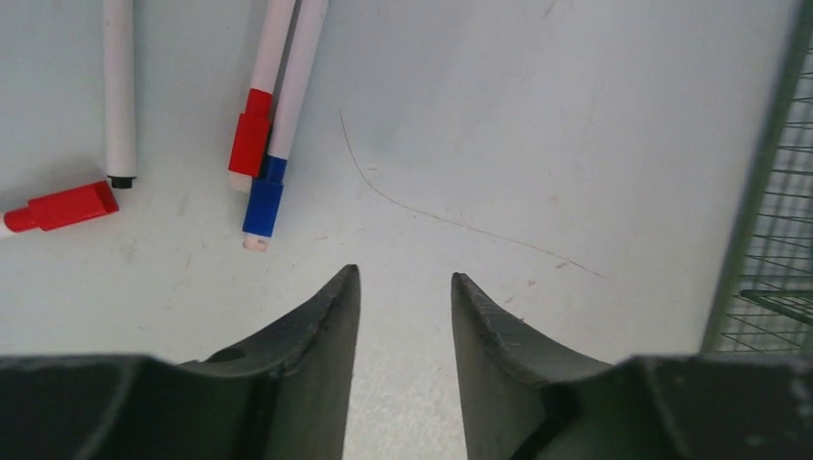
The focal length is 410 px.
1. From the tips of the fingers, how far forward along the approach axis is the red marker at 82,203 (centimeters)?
About 2.5 centimeters, forward only.
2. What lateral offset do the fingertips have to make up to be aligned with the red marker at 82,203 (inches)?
Roughly 4.8 inches to the left for the red marker at 82,203.
